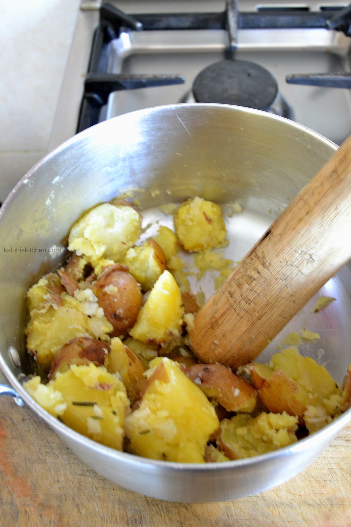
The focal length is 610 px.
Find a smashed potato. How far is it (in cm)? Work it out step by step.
Location: (85, 401)
Edge pixels: (33, 377), (123, 421)
Apparent span = √((123 - 33)² + (421 - 377)²) = 100 px
True span ≈ 5.4 cm
Depth = focal length × true span / apparent span = 610 × 5.4 / 100 = 32.9 cm
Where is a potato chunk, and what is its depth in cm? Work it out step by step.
Location: (171, 417)
Edge pixels: (169, 359), (173, 460)
Apparent span = √((173 - 169)² + (460 - 359)²) = 101 px
True span ≈ 5.6 cm
Depth = focal length × true span / apparent span = 610 × 5.6 / 101 = 33.8 cm
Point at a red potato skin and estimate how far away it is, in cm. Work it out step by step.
Location: (224, 387)
Edge pixels: (190, 367), (255, 405)
Apparent span = √((255 - 190)² + (405 - 367)²) = 75 px
True span ≈ 4.6 cm
Depth = focal length × true span / apparent span = 610 × 4.6 / 75 = 37.4 cm
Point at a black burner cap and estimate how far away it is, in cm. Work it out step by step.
Location: (235, 84)
Edge pixels: (194, 81), (277, 87)
Apparent span = √((277 - 194)² + (87 - 81)²) = 83 px
True span ≈ 7.1 cm
Depth = focal length × true span / apparent span = 610 × 7.1 / 83 = 52.2 cm
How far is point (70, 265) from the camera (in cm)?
45.1
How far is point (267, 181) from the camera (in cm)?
47.7
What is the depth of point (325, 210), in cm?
32.0
